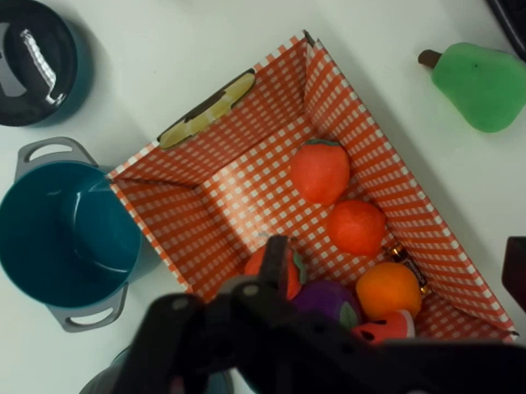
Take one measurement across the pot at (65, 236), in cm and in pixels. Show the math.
Actual span ≈ 14.3 cm
Edge pixels: (18, 158), (113, 321)
Apparent span = √((113 - 18)² + (321 - 158)²) = 189 px
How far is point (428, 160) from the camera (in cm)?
37.6
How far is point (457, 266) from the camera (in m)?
0.293
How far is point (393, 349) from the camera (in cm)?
9.0
